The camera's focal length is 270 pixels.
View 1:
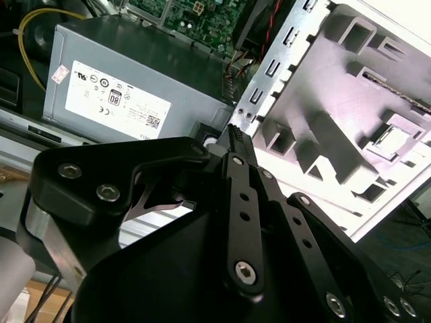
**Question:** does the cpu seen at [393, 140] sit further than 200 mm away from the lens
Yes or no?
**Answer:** yes

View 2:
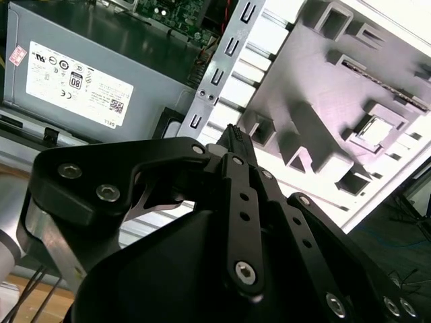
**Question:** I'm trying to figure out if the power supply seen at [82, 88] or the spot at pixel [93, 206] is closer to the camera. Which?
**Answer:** the spot at pixel [93, 206]

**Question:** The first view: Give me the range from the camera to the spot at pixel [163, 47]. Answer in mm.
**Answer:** 259 mm

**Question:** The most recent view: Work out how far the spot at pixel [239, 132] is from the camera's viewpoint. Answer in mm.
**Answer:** 169 mm

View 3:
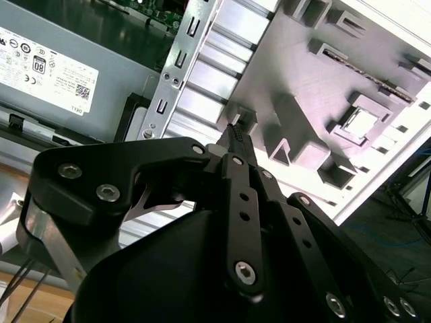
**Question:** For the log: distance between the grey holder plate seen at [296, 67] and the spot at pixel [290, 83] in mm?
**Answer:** 22 mm

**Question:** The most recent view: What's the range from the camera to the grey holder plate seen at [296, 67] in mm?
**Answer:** 338 mm

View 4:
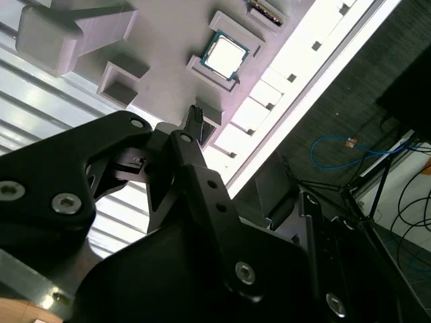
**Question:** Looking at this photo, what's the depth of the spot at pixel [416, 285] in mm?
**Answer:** 1715 mm

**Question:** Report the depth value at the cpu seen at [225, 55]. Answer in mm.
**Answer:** 268 mm

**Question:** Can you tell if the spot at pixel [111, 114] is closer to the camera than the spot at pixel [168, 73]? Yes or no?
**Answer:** yes

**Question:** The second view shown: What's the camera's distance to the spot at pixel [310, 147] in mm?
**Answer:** 292 mm

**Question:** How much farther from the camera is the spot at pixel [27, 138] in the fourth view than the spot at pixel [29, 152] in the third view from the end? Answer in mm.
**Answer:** 128 mm

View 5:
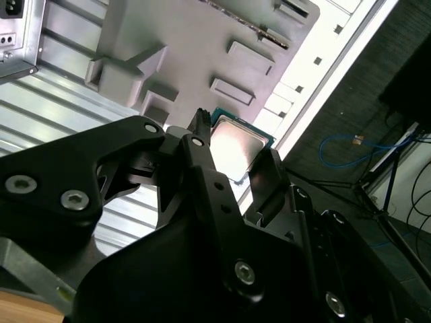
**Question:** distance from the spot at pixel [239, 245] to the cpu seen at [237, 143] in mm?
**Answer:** 84 mm

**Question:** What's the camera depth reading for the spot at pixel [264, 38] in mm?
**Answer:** 290 mm

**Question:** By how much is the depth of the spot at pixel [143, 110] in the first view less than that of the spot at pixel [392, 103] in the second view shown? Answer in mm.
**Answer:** 143 mm

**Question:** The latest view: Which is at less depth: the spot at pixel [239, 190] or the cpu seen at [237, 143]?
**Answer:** the cpu seen at [237, 143]

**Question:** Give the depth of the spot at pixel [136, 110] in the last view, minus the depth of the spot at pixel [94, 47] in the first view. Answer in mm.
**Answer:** 176 mm

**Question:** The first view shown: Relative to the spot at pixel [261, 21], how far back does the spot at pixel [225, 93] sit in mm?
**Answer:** 51 mm

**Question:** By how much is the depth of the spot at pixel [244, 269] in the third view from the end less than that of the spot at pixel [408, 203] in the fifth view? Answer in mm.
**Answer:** 1294 mm

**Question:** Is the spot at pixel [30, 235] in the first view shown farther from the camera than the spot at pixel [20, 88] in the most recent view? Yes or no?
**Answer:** no

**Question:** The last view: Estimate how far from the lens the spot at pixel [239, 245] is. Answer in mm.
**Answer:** 71 mm

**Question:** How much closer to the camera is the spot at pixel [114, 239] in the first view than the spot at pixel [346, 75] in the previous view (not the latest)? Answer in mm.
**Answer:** 1044 mm

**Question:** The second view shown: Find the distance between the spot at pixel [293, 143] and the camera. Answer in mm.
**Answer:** 373 mm

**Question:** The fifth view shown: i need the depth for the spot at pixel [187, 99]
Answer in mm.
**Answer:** 351 mm

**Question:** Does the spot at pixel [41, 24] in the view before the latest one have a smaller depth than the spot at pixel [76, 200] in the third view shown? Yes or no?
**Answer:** no

